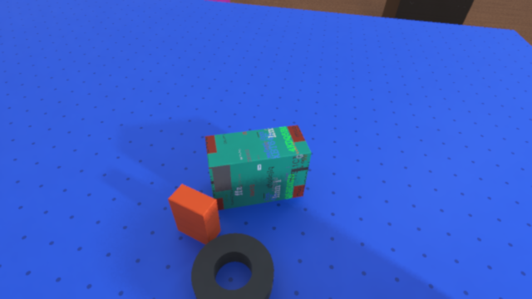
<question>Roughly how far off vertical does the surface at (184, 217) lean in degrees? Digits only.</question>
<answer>0</answer>
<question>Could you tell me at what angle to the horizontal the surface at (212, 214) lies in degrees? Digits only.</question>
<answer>90</answer>
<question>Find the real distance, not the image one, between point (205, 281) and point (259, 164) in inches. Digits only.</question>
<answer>4.2</answer>
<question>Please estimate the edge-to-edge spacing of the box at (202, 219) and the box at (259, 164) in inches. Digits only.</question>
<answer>0.7</answer>
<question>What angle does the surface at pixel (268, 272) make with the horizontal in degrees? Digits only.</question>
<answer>0</answer>
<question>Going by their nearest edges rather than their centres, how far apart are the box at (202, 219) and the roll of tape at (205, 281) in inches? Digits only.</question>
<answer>0.2</answer>
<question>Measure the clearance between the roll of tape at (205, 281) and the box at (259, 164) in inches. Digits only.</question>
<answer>1.6</answer>
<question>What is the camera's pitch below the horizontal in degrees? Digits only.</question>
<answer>44</answer>
